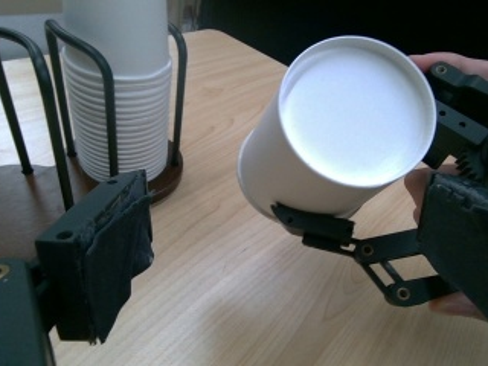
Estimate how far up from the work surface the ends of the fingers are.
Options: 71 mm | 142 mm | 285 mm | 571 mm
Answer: 142 mm
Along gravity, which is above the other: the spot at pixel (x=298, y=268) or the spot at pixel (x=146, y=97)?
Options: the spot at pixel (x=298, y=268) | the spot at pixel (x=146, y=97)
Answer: the spot at pixel (x=146, y=97)
